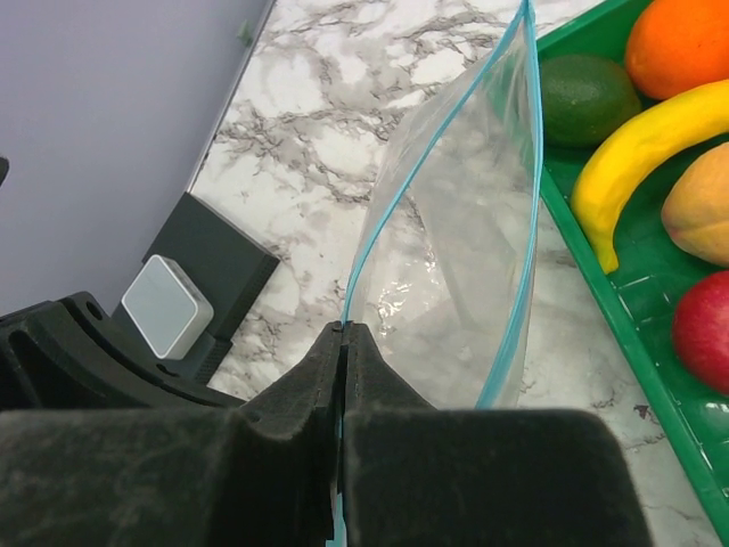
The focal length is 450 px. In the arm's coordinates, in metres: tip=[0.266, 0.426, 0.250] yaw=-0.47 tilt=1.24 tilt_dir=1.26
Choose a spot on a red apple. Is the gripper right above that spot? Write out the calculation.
Red apple: pixel (699, 333)
Where the gripper would land: (491, 388)
Error right in the image ~ 0.129 m
Error up in the image ~ 0.017 m
Image right, in the arm's axes = (cos(yaw), sin(yaw)) = (cos(-0.47), sin(-0.47)) = (0.892, -0.453)
Image up, in the arm's axes = (-sin(yaw), cos(yaw)) = (0.453, 0.892)
Move = error right * image right + error up * image up = 0.129 * (0.892, -0.453) + 0.017 * (0.453, 0.892) = (0.123, -0.043) m
Target = tip + move = (0.266, 0.426) + (0.123, -0.043) = (0.389, 0.383) m
Length of the move = sqrt(0.123**2 + (-0.043)**2) = 0.130 m
Lined up (within 0.02 m)? 0.130 >= 0.02, so no
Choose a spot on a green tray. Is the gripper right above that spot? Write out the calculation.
Green tray: pixel (636, 296)
Where the gripper would land: (491, 388)
Error right in the image ~ 0.109 m
Error up in the image ~ 0.057 m
Image right, in the arm's axes = (cos(yaw), sin(yaw)) = (cos(-0.47), sin(-0.47)) = (0.892, -0.453)
Image up, in the arm's axes = (-sin(yaw), cos(yaw)) = (0.453, 0.892)
Move = error right * image right + error up * image up = 0.109 * (0.892, -0.453) + 0.057 * (0.453, 0.892) = (0.123, 0.001) m
Target = tip + move = (0.266, 0.426) + (0.123, 0.001) = (0.389, 0.427) m
Length of the move = sqrt(0.123**2 + 0.001**2) = 0.123 m
Lined up (within 0.02 m)? 0.123 >= 0.02, so no
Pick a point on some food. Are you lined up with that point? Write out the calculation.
Food: pixel (695, 116)
Where the gripper would land: (491, 388)
Error right in the image ~ 0.152 m
Error up in the image ~ 0.146 m
Image right, in the arm's axes = (cos(yaw), sin(yaw)) = (cos(-0.47), sin(-0.47)) = (0.892, -0.453)
Image up, in the arm's axes = (-sin(yaw), cos(yaw)) = (0.453, 0.892)
Move = error right * image right + error up * image up = 0.152 * (0.892, -0.453) + 0.146 * (0.453, 0.892) = (0.202, 0.061) m
Target = tip + move = (0.266, 0.426) + (0.202, 0.061) = (0.468, 0.487) m
Length of the move = sqrt(0.202**2 + 0.061**2) = 0.211 m
Lined up (within 0.02 m)? 0.211 >= 0.02, so no
